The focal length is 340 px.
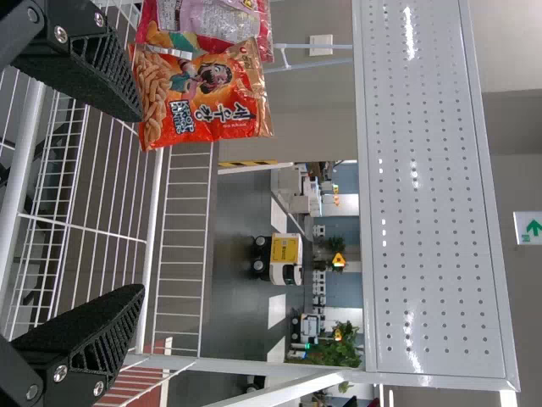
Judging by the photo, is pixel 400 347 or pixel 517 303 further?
pixel 517 303

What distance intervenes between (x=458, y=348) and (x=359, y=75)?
17.20 inches

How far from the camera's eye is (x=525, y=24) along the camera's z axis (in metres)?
1.558

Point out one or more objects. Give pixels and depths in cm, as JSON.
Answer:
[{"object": "perforated panel", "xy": [428, 255], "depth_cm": 47.5}]

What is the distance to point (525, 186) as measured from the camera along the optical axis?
2.217 metres

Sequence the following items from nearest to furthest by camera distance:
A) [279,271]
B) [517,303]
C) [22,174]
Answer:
[22,174] < [517,303] < [279,271]

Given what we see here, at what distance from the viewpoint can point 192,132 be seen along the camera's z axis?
21.14 inches

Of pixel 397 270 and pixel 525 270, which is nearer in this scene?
pixel 397 270

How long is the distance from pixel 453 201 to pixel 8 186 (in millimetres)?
546

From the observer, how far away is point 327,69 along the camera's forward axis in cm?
169.4

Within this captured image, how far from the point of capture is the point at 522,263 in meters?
2.151

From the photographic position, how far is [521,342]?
2058 mm

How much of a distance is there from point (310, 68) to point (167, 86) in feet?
4.431

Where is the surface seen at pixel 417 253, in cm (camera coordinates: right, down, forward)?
(20.5, 7.5, 47.7)

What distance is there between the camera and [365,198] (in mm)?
505

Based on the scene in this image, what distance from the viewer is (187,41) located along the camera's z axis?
1.809 ft

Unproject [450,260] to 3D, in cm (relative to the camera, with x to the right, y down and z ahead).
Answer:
(24.8, 8.4, 46.9)

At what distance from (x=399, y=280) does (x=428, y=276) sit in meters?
0.040
